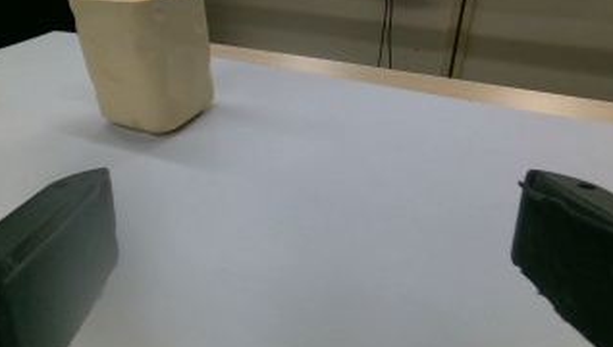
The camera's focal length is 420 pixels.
**I'd like the distance from the camera to the spot at pixel (297, 45).
A) 3.30 m B) 1.62 m C) 13.66 m D) 6.71 m**
B)

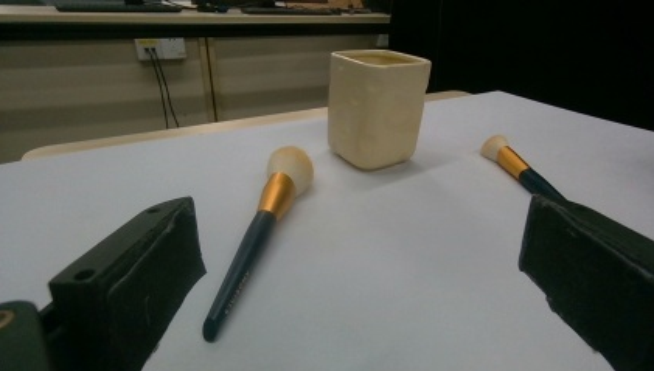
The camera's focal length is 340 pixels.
**I'd like the distance from the camera to the spot at pixel (558, 339).
A) 0.27 m B) 0.19 m**
B)

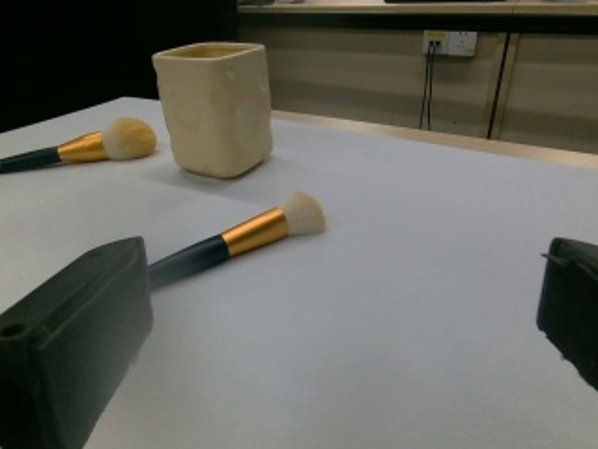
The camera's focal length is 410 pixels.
**I'd like the distance from the camera to the spot at pixel (215, 176).
A) 0.17 m B) 0.38 m C) 0.25 m**
B)

